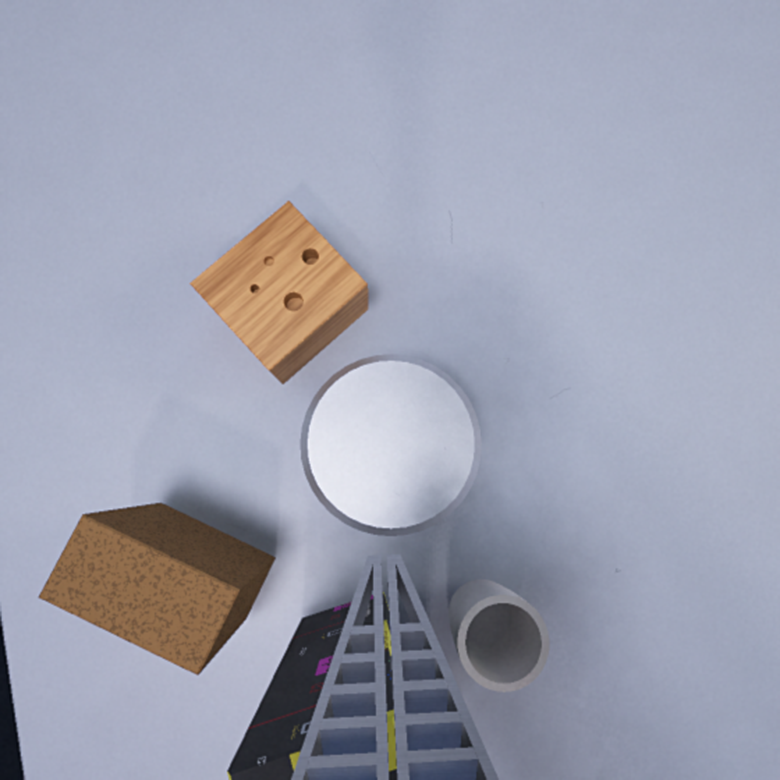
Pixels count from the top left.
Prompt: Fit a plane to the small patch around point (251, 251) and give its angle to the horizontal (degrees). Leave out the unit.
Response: 0

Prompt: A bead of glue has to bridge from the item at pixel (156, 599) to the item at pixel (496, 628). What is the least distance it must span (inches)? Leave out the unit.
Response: 3

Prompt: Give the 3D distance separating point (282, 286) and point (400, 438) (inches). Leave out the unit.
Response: 3

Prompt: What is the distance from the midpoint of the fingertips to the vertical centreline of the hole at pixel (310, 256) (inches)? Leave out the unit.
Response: 5

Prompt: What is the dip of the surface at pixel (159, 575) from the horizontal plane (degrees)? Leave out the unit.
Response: 0

